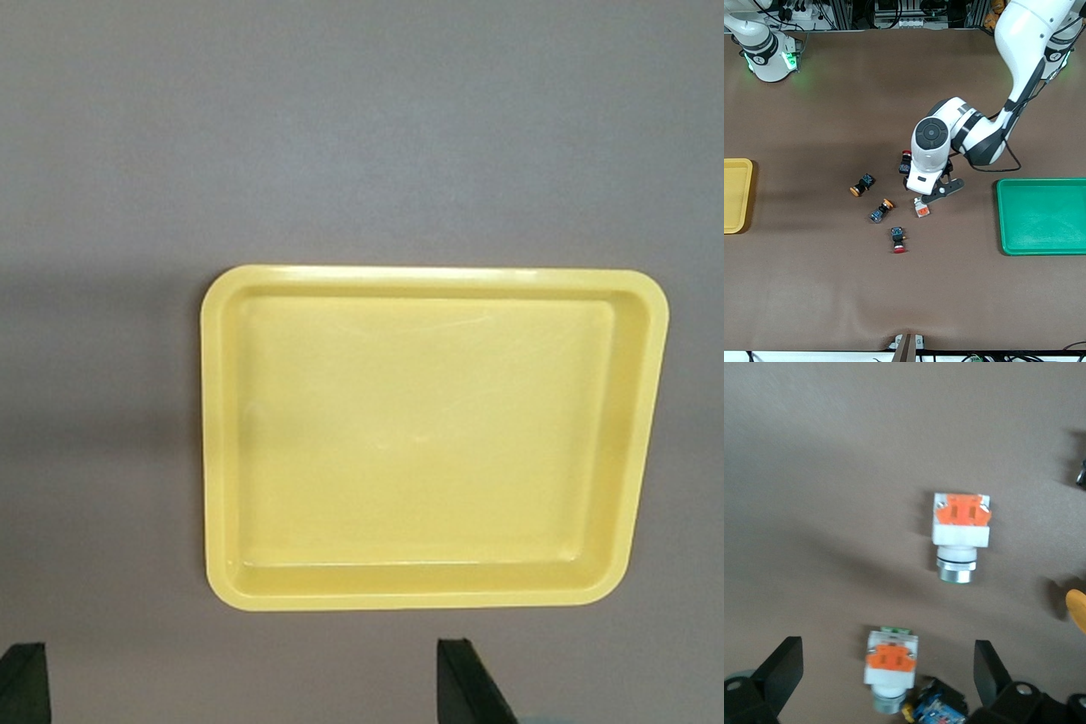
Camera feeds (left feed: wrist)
Aligning the fingers with the yellow tray at (231, 427), as seen in the wrist camera, takes a vertical move of 1.1 cm up.
The arm's lateral step to align the jaws with the yellow tray at (231, 427) is 2.8 cm left.
For the fingertips to be even with the yellow tray at (231, 427), the arm must advance 33.0 cm.
